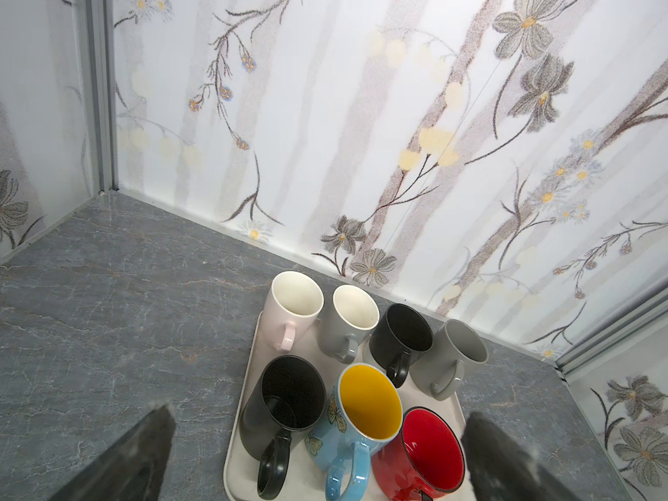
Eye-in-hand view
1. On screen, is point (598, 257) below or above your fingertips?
In the picture, point (598, 257) is above the fingertips.
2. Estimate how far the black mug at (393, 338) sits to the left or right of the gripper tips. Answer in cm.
11.8 cm to the right, more or less.
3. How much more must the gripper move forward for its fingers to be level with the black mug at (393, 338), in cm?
Approximately 27.9 cm.
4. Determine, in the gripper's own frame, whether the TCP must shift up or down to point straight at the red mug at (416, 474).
You'd move down.
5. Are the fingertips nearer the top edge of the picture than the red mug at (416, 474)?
Yes.
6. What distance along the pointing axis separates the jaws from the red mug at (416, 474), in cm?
12.4 cm more.
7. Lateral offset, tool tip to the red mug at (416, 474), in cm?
Approximately 11.2 cm to the right.
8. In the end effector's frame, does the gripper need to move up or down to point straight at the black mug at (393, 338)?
Shift down.
